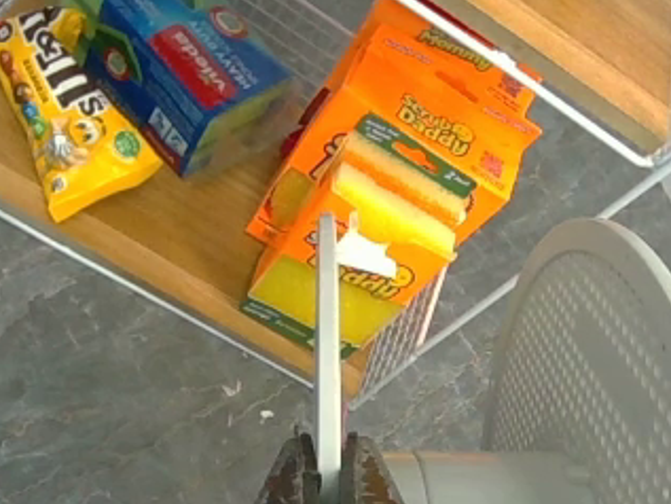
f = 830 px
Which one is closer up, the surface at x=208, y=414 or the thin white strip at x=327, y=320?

The thin white strip at x=327, y=320.

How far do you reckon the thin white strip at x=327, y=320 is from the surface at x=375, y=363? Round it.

14 inches.

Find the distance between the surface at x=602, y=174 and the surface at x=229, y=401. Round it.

18 inches.

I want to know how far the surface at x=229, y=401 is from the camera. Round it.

18 inches.

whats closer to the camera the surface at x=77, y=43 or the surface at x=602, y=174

The surface at x=77, y=43.

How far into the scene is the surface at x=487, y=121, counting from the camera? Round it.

18 inches.

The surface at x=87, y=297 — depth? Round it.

18 inches.

